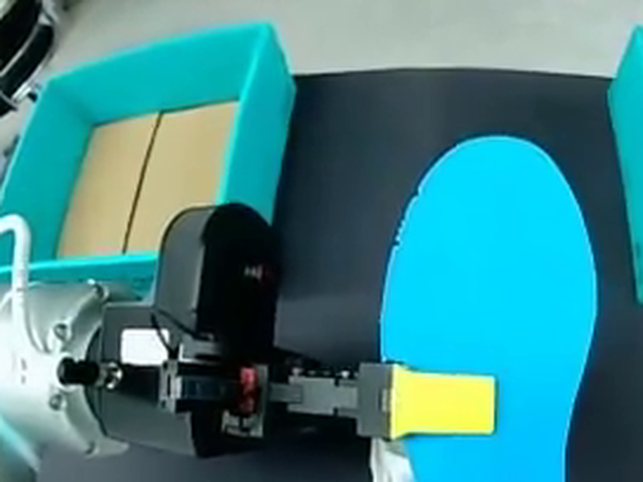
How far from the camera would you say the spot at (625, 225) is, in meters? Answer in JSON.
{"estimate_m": 0.495}

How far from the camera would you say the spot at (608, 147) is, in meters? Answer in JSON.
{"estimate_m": 0.538}

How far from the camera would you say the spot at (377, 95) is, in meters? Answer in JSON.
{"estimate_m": 0.642}

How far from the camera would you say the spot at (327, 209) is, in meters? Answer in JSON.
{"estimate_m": 0.590}

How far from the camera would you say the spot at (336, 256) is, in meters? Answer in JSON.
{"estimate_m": 0.563}

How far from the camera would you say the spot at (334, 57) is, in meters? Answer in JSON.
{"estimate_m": 1.751}

